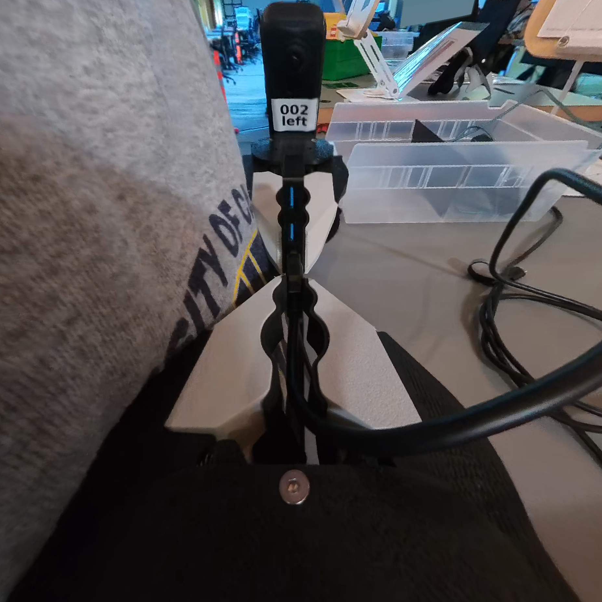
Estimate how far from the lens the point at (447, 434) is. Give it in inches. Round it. 2
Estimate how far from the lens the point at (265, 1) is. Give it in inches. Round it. 188
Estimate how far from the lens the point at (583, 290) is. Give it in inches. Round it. 11
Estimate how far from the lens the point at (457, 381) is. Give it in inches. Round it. 8
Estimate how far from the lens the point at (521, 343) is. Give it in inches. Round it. 9
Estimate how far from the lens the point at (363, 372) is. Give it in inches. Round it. 3
